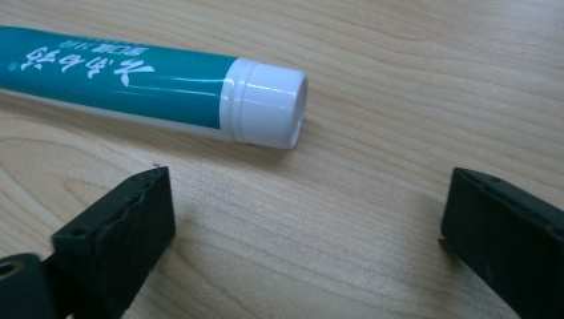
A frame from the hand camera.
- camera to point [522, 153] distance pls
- About 114 mm
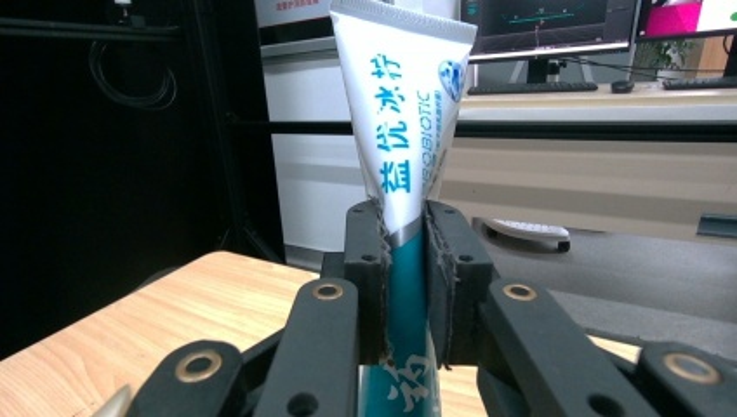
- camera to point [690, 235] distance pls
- About 1078 mm
